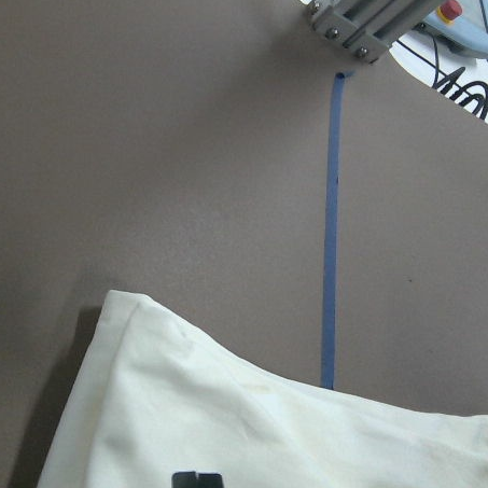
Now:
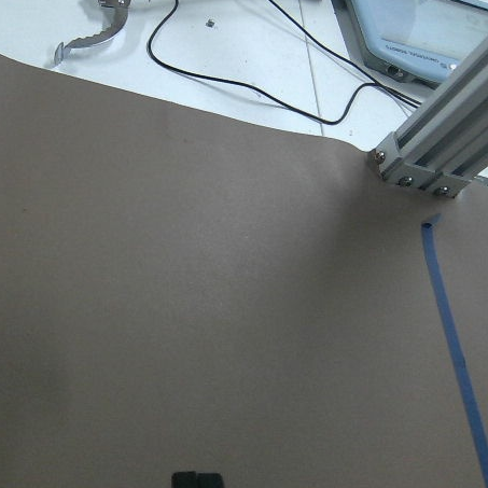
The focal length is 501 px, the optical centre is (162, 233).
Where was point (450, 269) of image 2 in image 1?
[350, 116]
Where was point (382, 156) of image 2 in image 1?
[317, 7]
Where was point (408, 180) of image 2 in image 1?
[334, 32]
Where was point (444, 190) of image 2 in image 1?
[364, 52]
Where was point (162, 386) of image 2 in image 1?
[67, 106]
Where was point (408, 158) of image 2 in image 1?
[338, 8]
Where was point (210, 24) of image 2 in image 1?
out of view
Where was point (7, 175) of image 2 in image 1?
out of view
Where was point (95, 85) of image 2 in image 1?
out of view
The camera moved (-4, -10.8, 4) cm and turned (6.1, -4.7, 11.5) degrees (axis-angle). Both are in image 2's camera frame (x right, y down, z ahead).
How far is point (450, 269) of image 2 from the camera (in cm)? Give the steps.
Same point in image 1: (350, 116)
Lens distortion: small
Without the rotation = (350, 116) rotated by (-6.1, 4.7, -11.5) degrees = (371, 129)
Disparity in y = 129 - 269 = -140 px
Pixels from centre = 129 - 233 = -104 px
Depth = (focal length * move down - pixels from centre * move ahead) / disparity = (501 * (-10.8) - (-104) * 4) / (-140) = (-5410.8 - (-416)) / (-140) = -4994.8 / (-140) = 35.7 cm
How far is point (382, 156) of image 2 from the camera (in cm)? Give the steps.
Same point in image 1: (317, 7)
Lens distortion: small
Without the rotation = (317, 7) rotated by (-6.1, 4.7, -11.5) degrees = (312, 34)
Disparity in y = 34 - 156 = -122 px
Pixels from centre = 34 - 233 = -199 px
Depth = (focal length * move down - pixels from centre * move ahead) / disparity = (501 * (-10.8) - (-199) * 4) / (-122) = (-5410.8 - (-796)) / (-122) = -4614.8 / (-122) = 37.8 cm
